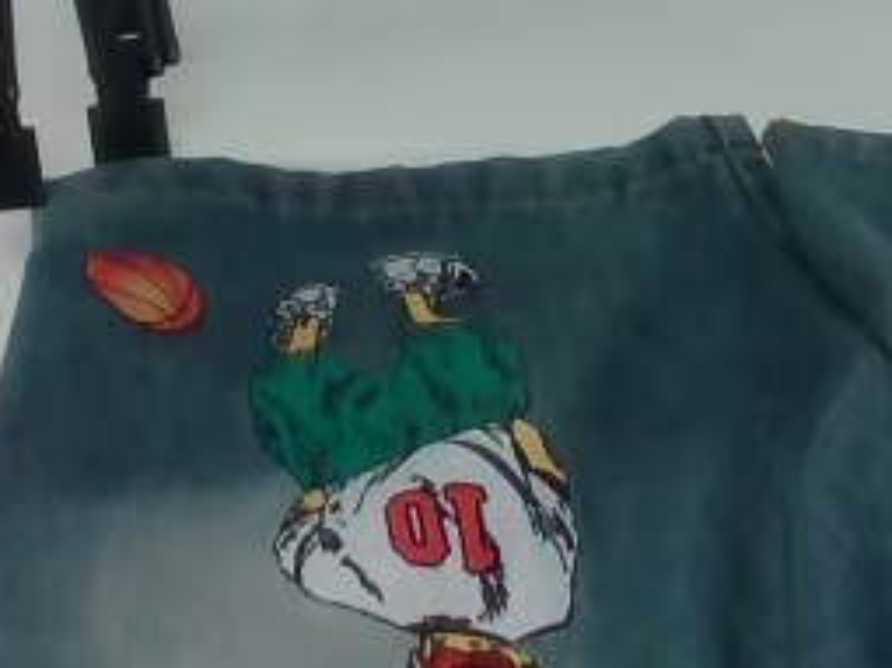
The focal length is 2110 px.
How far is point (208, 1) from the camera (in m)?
0.647
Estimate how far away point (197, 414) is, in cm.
45.9
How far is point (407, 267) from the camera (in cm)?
51.3
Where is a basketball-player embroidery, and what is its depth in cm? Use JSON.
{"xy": [432, 526], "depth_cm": 43.0}
